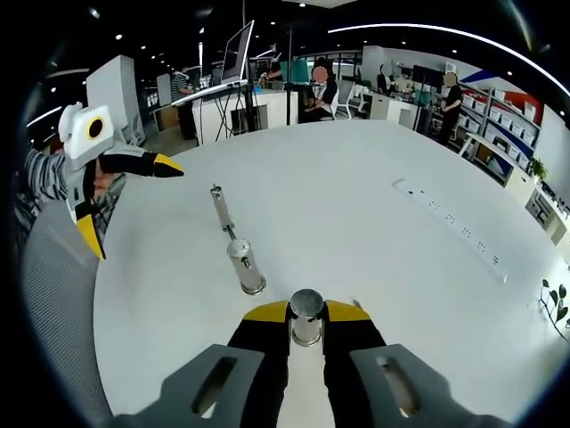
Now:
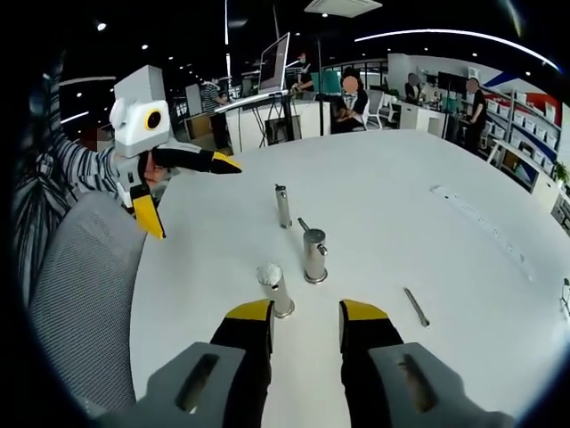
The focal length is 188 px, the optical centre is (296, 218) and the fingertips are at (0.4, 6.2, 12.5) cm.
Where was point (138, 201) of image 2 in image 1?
[80, 223]
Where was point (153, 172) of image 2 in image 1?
[102, 178]
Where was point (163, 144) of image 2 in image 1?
[108, 149]
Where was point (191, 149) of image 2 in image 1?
[134, 152]
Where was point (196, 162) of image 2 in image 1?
[140, 166]
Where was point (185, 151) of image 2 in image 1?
[129, 155]
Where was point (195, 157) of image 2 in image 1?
[138, 161]
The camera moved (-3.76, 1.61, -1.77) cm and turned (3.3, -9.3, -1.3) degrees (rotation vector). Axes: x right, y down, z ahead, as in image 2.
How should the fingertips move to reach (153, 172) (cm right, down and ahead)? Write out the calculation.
Match in image 1: (102, 178)
Lens distortion: too large to triangulate
Depth ≈ 20.3 cm
Right of the camera ≈ -20.2 cm
Down from the camera ≈ -6.4 cm
Offset = (right, down, depth) − fingertips = (-20.2, -6.4, 20.3) − (0.4, 6.2, 12.5) = (-20.6, -12.6, 7.8) cm
If I closed now, would that point be between the fingertips? no
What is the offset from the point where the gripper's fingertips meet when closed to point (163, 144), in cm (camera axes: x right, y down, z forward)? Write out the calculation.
Match in image 1: (108, 149)
Lens distortion: too large to triangulate
Depth ≈ 19.4 cm
Right of the camera ≈ -18.2 cm
Down from the camera ≈ -10.1 cm
Offset = (right, down, depth) − fingertips = (-18.2, -10.1, 19.4) − (0.4, 6.2, 12.5) = (-18.6, -16.3, 6.9) cm
If I closed now, would that point be between the fingertips? no
